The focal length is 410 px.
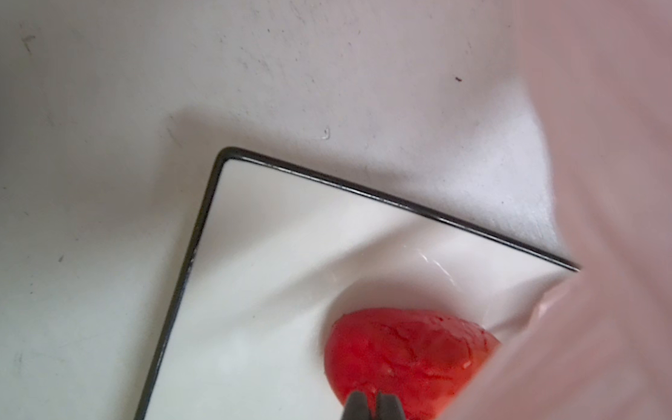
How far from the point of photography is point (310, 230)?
156 mm

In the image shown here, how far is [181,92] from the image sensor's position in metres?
0.157

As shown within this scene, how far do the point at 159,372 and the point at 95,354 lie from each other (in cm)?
2.7

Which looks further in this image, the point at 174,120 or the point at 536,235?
the point at 536,235

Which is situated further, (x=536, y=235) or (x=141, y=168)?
(x=536, y=235)

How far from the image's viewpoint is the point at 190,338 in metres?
0.161

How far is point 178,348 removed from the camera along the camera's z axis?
0.161 m

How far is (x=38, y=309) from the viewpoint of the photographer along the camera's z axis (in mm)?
163

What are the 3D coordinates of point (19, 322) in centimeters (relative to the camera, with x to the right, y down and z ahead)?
(-11.5, 3.8, 16.3)

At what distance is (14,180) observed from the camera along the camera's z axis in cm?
15.6

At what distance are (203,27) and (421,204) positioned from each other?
104 mm

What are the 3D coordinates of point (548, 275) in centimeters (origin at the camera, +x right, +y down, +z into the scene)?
(9.6, 2.7, 17.4)

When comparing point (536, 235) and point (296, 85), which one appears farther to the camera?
point (536, 235)

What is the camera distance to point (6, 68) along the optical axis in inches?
5.91

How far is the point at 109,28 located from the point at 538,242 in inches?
7.67

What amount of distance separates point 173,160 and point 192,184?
0.036 feet

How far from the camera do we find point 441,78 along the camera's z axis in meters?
0.167

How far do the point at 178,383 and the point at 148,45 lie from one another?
0.390 feet

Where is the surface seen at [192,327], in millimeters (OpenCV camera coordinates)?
(-52, 40, 160)

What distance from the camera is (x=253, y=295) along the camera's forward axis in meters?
0.160

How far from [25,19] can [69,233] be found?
71 mm
